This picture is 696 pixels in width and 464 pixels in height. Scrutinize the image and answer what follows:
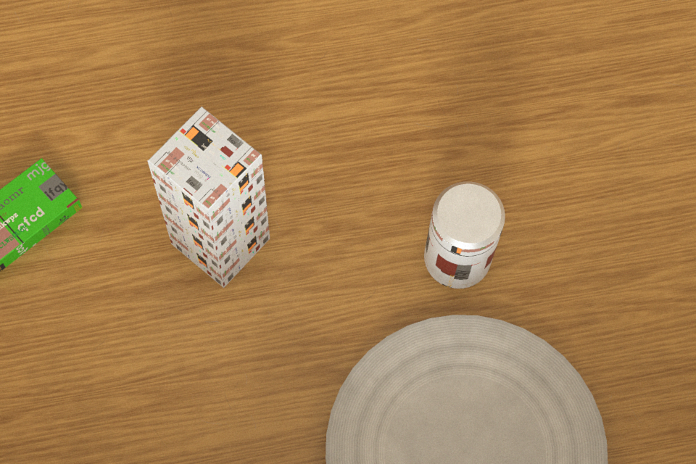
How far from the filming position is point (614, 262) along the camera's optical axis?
4.636 feet

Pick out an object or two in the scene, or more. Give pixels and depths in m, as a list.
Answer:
- can [463, 234]: 1.290 m

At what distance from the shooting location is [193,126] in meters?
1.228

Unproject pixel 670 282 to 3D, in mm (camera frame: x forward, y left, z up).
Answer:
(1407, -317, -49)

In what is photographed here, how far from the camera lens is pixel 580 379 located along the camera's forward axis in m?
1.351

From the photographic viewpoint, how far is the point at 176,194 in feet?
4.059

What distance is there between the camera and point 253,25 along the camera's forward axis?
4.916 ft

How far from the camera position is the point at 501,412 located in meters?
1.354

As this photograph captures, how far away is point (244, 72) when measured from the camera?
4.853ft

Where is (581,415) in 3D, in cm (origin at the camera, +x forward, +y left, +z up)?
(134.3, -21.9, -17.2)

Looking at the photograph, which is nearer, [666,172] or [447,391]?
[447,391]

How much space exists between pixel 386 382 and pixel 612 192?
30.5 centimetres

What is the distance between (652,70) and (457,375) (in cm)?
39.0

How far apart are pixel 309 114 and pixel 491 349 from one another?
0.308 metres

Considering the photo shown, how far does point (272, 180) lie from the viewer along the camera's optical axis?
143.7cm

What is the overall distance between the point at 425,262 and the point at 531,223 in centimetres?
11.6

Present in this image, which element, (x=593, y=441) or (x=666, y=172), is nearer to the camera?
(x=593, y=441)
